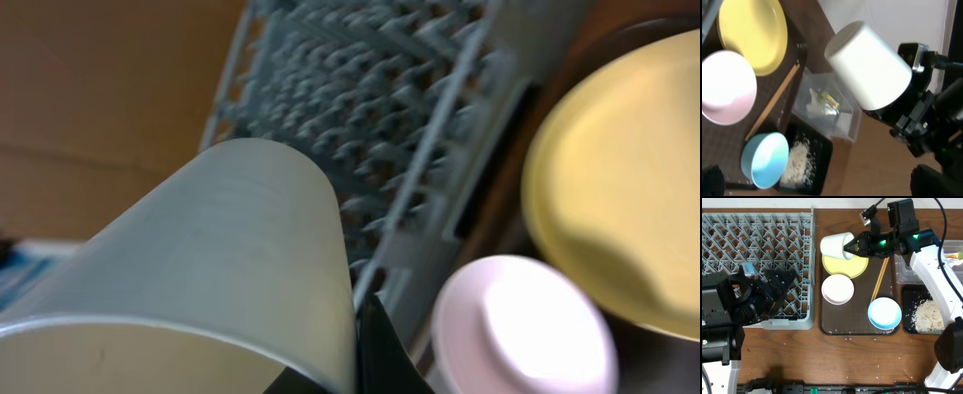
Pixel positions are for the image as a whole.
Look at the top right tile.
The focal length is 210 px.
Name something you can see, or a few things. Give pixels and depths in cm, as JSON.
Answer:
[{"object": "cup", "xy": [868, 63], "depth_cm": 22.8}]

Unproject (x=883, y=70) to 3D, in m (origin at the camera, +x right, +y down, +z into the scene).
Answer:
(0.056, -0.030, 0.235)

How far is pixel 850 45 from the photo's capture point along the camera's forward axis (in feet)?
0.705

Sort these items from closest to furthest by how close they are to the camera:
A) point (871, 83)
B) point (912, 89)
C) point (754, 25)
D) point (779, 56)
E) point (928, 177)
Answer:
point (928, 177) → point (871, 83) → point (912, 89) → point (754, 25) → point (779, 56)

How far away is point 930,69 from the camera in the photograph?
1.006 feet

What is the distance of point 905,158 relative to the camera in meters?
1.033

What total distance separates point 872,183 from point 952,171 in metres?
0.785

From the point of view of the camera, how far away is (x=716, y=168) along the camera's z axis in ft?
0.292

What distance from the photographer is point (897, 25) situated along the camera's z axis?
68.6 centimetres

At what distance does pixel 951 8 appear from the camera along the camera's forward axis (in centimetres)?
58.4

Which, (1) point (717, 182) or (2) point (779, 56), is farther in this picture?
(2) point (779, 56)

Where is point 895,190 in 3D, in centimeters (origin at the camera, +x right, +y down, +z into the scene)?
(29.2, 43.3, 98.5)

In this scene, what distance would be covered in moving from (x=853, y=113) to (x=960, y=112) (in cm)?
54.8

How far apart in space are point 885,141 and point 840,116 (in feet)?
1.226

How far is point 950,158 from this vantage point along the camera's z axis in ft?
1.012

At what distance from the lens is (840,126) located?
2.737ft

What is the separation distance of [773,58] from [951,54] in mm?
667

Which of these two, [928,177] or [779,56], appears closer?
[928,177]
